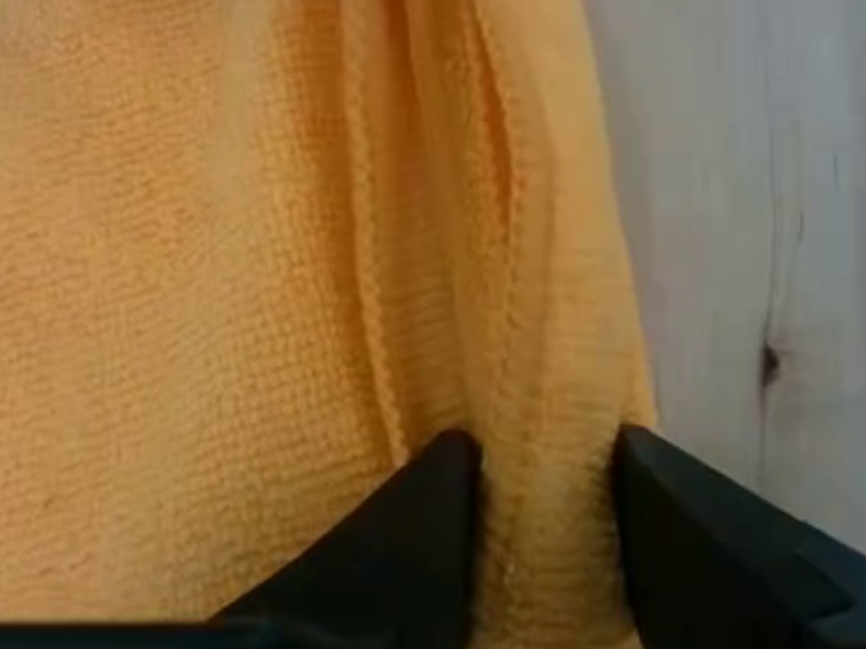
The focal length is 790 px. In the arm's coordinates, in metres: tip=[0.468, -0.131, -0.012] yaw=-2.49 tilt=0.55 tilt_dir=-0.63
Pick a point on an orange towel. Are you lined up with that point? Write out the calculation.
Orange towel: at (537, 455)
Where the gripper would land: (538, 466)
Error right in the picture ≈ 0.001 m
Error up in the picture ≈ 0.002 m
Picture right, in the arm's axes = (cos(yaw), sin(yaw)) = (cos(-2.49), sin(-2.49)) = (-0.795, -0.606)
Picture up, in the arm's axes = (-sin(yaw), cos(yaw)) = (0.606, -0.795)
Move = error right × picture right + error up × picture up = 0.001 × (-0.795, -0.606) + 0.002 × (0.606, -0.795) = (0.000, -0.002) m
Target = tip + move = (0.468, -0.131) + (0.000, -0.002) = (0.468, -0.133) m
Distance to move = √(0.000² + (-0.002)²) = 0.002 m
Lined up (within 0.02 m)? 0.002 < 0.02, so yes
